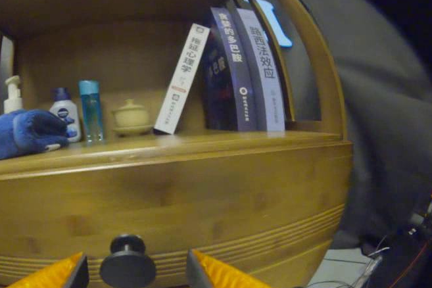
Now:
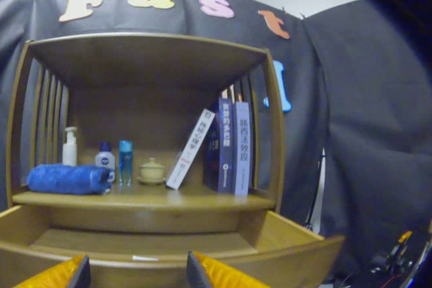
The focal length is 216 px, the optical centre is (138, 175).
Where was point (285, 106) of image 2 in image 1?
[285, 41]
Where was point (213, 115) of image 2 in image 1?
[207, 29]
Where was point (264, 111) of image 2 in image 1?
hidden
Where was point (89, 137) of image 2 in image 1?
[43, 90]
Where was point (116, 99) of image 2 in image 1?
[73, 40]
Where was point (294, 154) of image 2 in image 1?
[306, 96]
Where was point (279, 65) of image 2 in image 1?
[267, 3]
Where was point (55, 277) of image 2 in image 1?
on the gripper
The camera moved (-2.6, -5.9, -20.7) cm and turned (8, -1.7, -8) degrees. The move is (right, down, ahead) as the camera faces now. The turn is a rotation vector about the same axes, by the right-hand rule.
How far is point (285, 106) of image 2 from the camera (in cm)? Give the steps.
Match in image 1: (285, 41)
Lens distortion: too large to triangulate
Depth by eye ≈ 76.8 cm
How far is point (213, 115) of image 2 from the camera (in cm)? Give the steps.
Match in image 1: (207, 29)
Lens distortion: too large to triangulate
Depth by eye ≈ 53.4 cm
